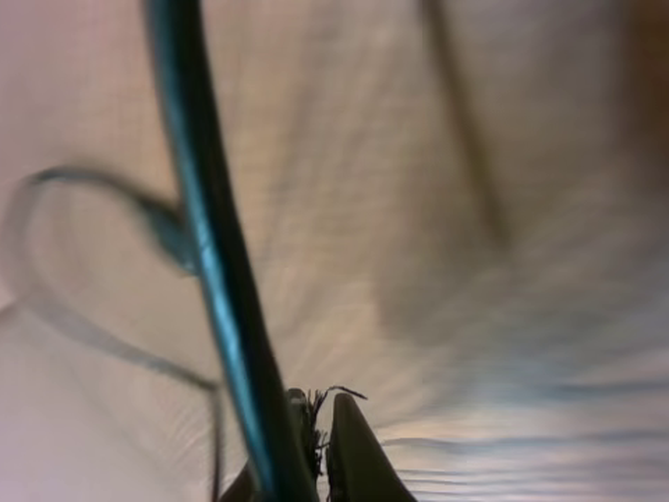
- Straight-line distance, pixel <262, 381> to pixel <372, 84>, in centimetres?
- It comes to 6.0 cm.
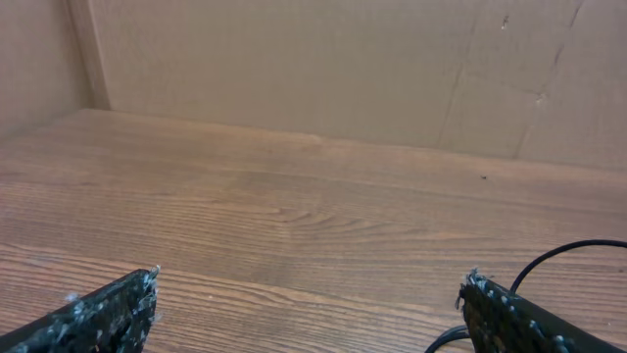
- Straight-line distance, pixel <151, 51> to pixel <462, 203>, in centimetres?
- It comes to 61.3 cm.
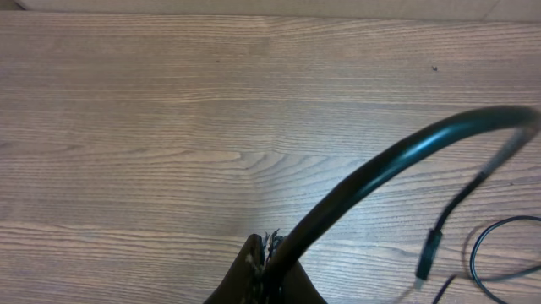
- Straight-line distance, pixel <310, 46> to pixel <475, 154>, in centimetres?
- It comes to 31.0 cm.
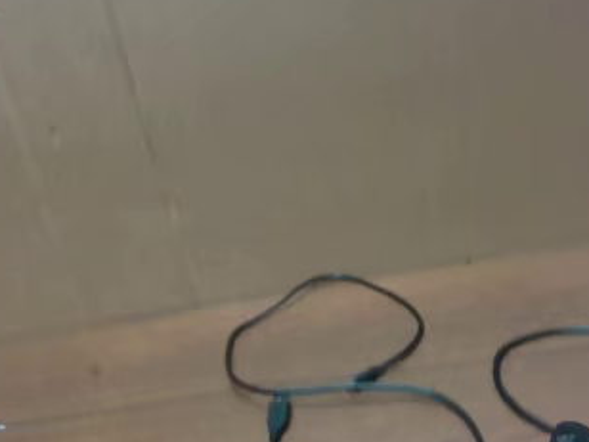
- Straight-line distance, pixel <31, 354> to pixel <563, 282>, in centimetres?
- It comes to 56.3 cm.
